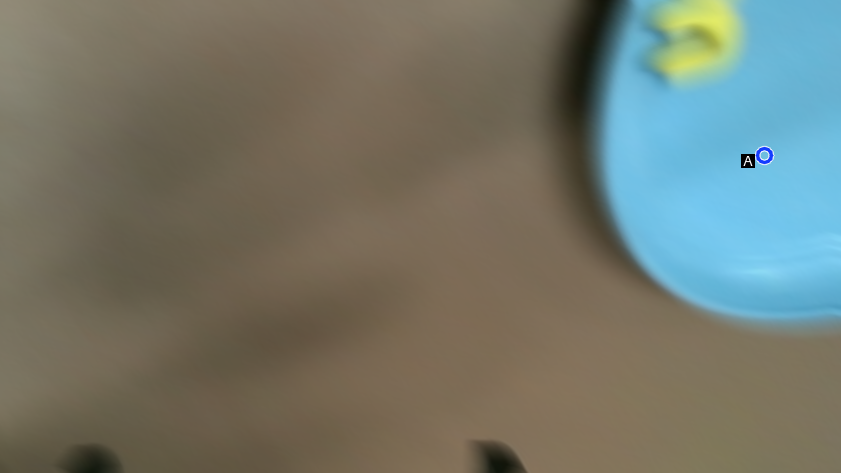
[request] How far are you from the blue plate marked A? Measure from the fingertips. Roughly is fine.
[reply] 21 cm
